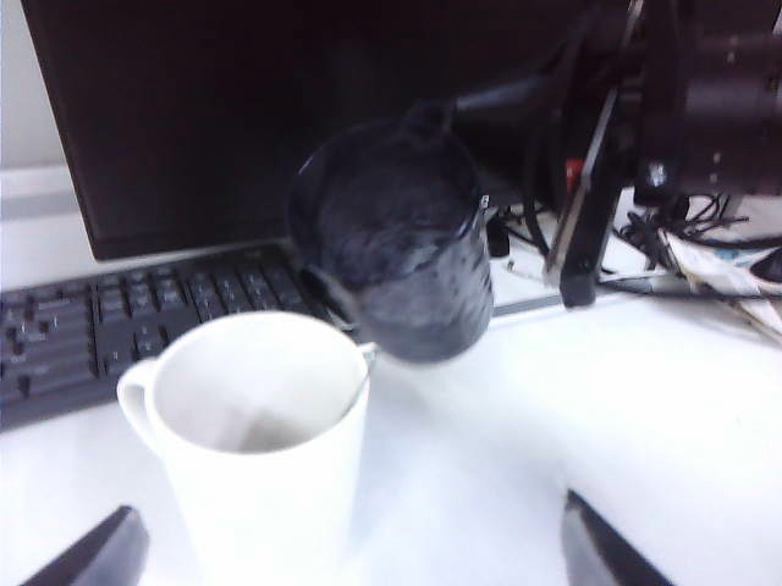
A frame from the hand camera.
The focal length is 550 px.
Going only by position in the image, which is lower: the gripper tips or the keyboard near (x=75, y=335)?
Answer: The gripper tips
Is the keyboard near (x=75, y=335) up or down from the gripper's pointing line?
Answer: Down
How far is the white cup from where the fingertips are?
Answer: Around 18.5 centimetres
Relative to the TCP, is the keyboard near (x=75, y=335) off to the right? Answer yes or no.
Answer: No
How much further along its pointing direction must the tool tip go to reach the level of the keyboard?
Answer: Around 24.9 centimetres
